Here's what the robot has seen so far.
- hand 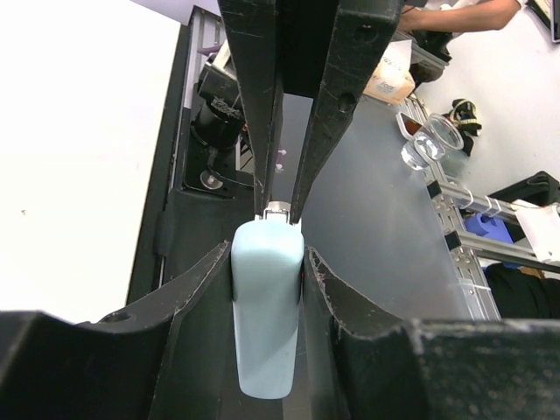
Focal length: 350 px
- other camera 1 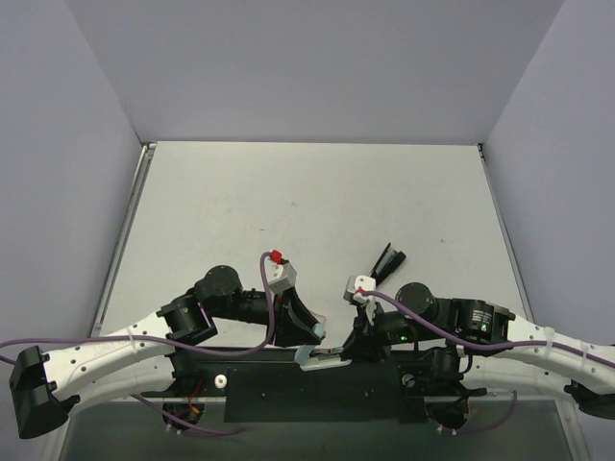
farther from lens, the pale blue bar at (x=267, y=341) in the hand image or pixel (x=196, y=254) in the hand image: pixel (x=196, y=254) in the hand image
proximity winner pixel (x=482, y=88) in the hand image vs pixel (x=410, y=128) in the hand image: pixel (x=410, y=128) in the hand image
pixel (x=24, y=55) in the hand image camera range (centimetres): 41.5
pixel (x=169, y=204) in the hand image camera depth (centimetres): 41.0
